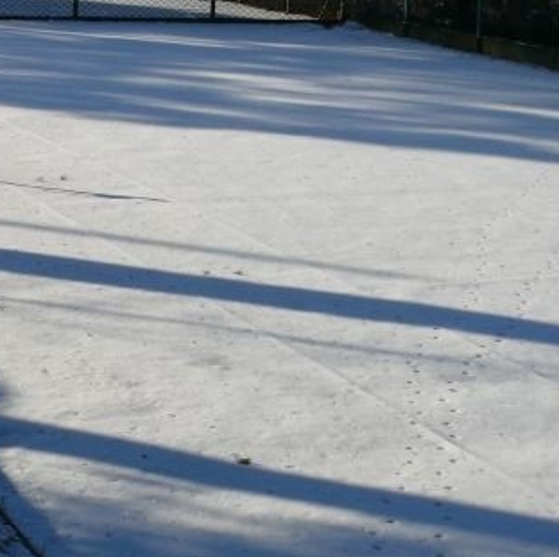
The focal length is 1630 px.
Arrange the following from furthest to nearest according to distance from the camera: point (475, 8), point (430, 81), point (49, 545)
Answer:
point (475, 8), point (430, 81), point (49, 545)

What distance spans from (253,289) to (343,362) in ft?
4.68

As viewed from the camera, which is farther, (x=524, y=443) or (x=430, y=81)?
(x=430, y=81)

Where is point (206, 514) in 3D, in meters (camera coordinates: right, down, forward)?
(-0.26, 0.85, 5.90)

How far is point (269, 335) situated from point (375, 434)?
1.56 m

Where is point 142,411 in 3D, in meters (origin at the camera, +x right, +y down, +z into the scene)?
(-0.59, 0.57, 7.02)

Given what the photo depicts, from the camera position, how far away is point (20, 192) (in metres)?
11.7

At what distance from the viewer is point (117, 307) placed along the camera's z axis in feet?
28.5

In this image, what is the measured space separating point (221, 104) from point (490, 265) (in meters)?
7.43

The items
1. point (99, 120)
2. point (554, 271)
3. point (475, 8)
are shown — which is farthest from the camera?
point (475, 8)

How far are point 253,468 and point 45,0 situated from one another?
25150 mm

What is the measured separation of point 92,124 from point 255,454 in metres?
8.87

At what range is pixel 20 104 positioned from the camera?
53.3ft

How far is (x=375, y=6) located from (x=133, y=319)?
19.5 m

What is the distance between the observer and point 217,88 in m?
18.2

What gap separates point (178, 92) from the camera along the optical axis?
697 inches

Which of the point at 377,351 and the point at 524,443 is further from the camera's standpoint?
the point at 377,351

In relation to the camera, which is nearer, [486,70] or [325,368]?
[325,368]

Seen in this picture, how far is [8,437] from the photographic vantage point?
6625mm

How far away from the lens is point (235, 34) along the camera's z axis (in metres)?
25.3

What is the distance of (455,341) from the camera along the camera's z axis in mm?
8257

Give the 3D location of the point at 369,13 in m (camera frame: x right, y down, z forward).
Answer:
(1.52, -4.46, 27.31)

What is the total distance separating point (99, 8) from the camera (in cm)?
2900
